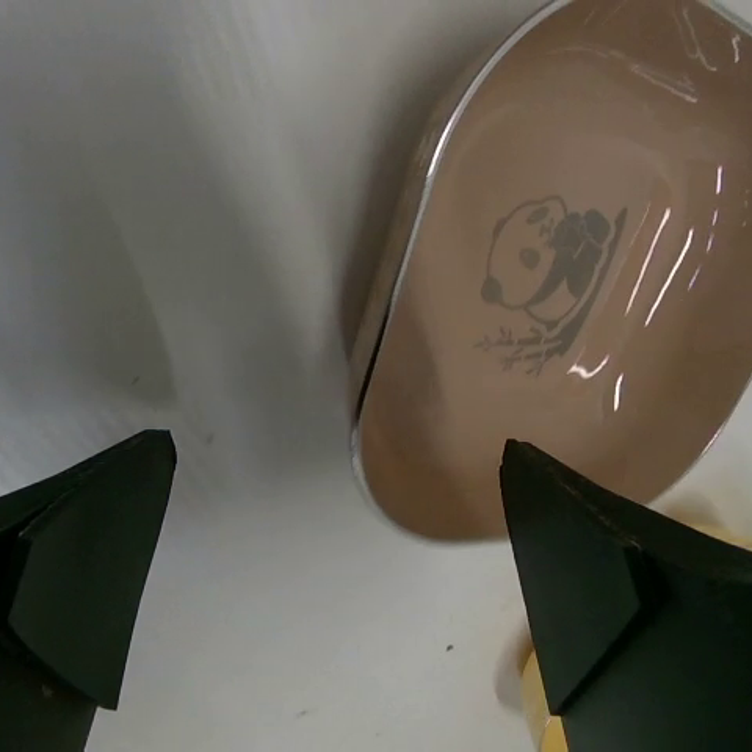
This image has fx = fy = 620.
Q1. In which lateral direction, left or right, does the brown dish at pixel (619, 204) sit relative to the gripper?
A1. right

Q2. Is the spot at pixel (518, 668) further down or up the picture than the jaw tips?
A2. down

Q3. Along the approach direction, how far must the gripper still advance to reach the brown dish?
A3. 7.9 centimetres

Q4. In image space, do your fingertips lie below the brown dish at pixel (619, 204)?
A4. yes

